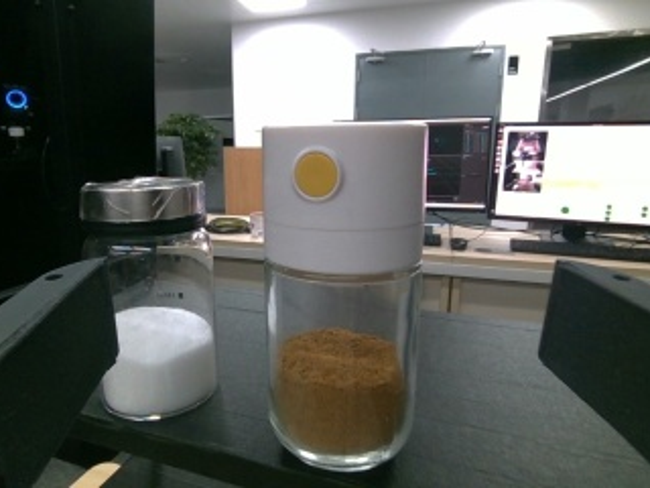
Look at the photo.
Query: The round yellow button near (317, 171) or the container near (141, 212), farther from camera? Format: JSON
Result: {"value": "container"}
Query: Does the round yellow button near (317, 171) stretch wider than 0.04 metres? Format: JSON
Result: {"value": false}
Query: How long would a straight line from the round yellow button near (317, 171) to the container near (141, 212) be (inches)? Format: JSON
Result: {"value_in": 3.5}
